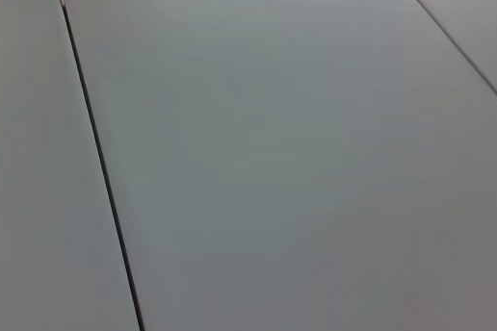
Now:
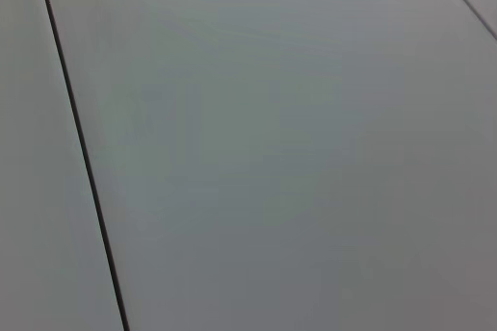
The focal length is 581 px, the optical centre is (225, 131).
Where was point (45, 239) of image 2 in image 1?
[78, 287]
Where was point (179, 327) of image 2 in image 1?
out of view
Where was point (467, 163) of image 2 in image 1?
[468, 212]
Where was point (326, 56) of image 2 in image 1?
[334, 111]
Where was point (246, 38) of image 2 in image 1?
[259, 95]
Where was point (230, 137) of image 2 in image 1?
[246, 189]
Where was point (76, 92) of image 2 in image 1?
[104, 150]
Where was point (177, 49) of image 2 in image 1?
[196, 107]
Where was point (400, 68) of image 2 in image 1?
[403, 122]
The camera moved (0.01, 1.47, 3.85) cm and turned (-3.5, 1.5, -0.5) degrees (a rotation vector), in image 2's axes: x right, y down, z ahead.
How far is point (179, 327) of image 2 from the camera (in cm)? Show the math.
Match in image 1: out of view, so can't triangulate
Depth by eye ≈ 34.7 cm
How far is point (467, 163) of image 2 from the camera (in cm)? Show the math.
Match in image 1: (468, 212)
Lens distortion: small
Corrected for the turn = (468, 212) rotated by (3.5, -1.5, 0.5) degrees = (448, 177)
Parallax in x = 448 − 467 = -19 px
Pixels from centre = 448 − 225 = 223 px
Depth = (focal length × move right − pixels from centre × move ahead) / parallax = (581 × 0.01 − 223 × 3.85) / (-19) = (5.81 − 858.55) / (-19) = -852.74 / (-19) = 44.9 cm
